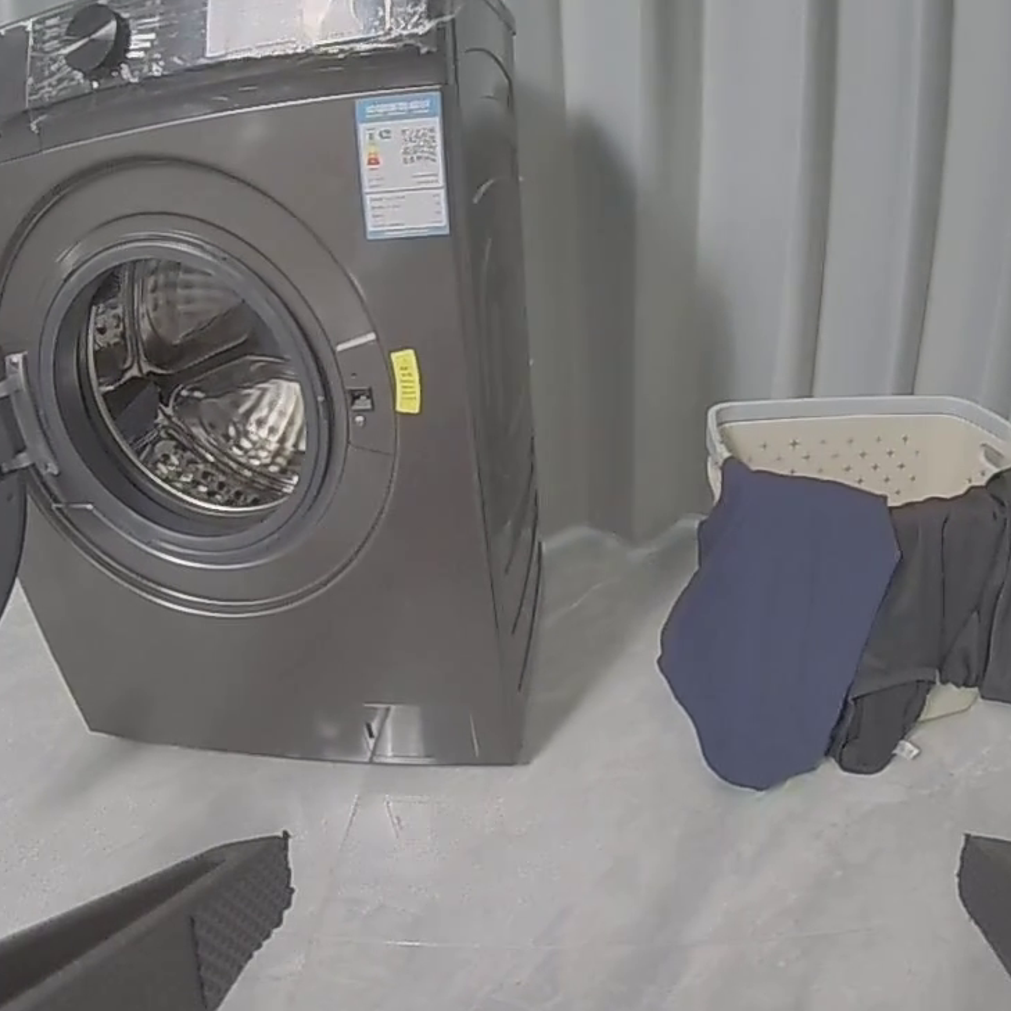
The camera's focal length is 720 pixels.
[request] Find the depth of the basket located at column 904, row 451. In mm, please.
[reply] approximately 941 mm
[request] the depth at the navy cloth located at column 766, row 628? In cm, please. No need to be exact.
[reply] approximately 69 cm
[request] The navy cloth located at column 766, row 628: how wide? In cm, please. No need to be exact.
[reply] approximately 20 cm
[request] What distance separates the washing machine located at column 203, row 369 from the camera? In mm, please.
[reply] approximately 904 mm
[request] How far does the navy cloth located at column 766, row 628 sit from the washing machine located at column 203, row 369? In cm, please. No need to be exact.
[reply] approximately 80 cm
